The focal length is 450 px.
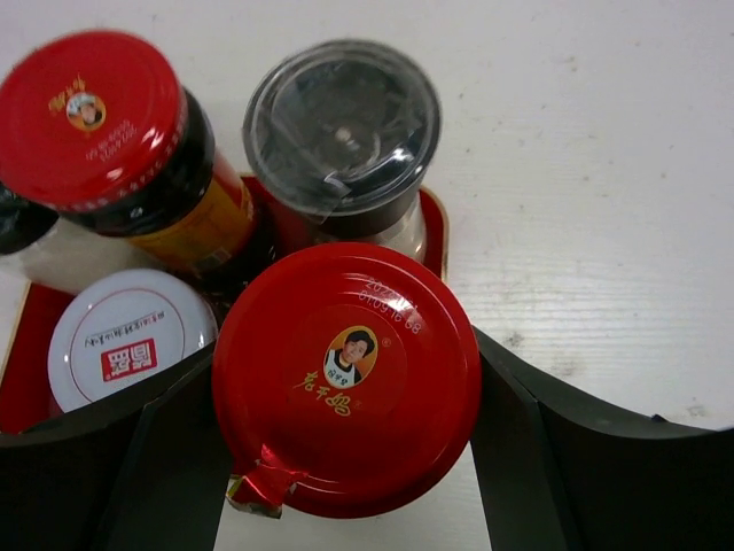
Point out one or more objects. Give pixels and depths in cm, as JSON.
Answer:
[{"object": "grey cap", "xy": [341, 121], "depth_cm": 13.9}]

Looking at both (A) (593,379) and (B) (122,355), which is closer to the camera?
(B) (122,355)

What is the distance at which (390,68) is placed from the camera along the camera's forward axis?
0.144 meters

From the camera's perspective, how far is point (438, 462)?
9.8 centimetres

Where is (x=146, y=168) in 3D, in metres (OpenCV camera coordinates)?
(-0.070, -0.035, 0.142)

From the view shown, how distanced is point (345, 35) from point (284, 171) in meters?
0.225

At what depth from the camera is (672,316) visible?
24.6 cm

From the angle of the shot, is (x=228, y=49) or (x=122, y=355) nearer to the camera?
(x=122, y=355)

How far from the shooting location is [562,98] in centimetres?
28.8

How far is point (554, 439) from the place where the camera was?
71mm

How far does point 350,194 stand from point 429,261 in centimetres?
12.6

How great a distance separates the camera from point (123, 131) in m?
0.142

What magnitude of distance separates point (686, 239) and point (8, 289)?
16.27 inches

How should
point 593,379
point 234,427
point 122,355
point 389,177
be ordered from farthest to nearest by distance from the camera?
point 593,379 → point 122,355 → point 389,177 → point 234,427

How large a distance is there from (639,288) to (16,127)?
0.293 metres

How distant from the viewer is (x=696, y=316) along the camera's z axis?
0.245 meters

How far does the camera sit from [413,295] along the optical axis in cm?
10.5

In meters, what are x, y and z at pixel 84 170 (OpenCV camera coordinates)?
(-0.089, -0.034, 0.139)
